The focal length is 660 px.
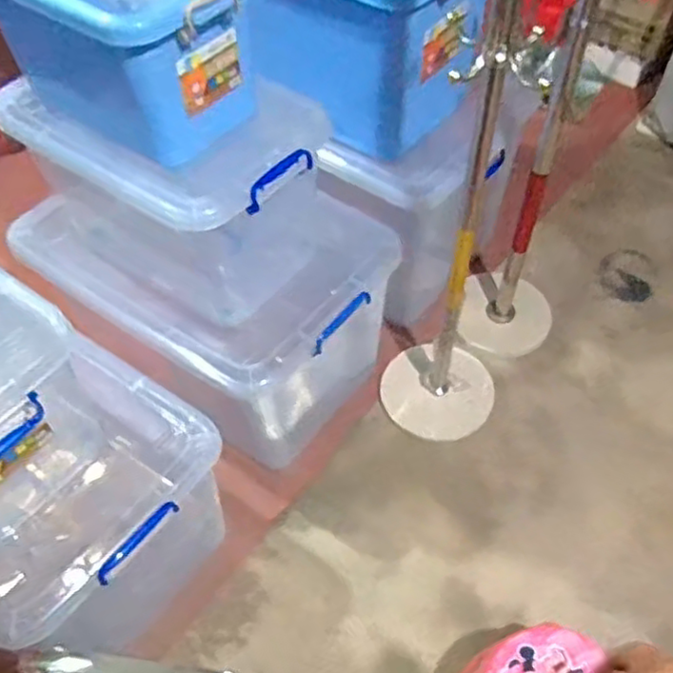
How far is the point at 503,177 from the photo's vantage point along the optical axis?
176.8 centimetres

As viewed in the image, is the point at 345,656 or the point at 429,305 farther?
the point at 429,305

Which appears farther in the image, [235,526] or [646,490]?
[646,490]

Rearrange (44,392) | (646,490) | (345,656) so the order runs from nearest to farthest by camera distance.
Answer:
(44,392), (345,656), (646,490)

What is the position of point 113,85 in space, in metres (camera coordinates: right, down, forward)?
(-0.302, -0.338, 1.044)

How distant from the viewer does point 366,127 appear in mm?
1463

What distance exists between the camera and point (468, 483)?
1.643m

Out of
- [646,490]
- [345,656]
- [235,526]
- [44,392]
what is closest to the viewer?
[44,392]

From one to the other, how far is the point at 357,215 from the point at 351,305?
221 mm

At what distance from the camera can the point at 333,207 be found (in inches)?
56.16

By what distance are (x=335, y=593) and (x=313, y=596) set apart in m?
0.049

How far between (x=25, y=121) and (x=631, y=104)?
2.124m

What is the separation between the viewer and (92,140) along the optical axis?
3.811 ft

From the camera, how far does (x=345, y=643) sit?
134.2cm

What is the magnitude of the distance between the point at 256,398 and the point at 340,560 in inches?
18.08

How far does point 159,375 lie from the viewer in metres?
1.600

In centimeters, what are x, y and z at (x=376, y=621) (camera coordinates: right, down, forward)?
(8.8, 62.9, 136.7)

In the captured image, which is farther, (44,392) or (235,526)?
(235,526)

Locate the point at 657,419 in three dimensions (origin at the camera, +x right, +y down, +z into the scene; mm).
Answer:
(898, 230, 1730)

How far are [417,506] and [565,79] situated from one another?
3.220ft

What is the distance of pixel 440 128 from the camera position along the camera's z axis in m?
1.487

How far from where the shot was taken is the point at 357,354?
1.597 m

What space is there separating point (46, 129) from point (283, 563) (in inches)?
36.86
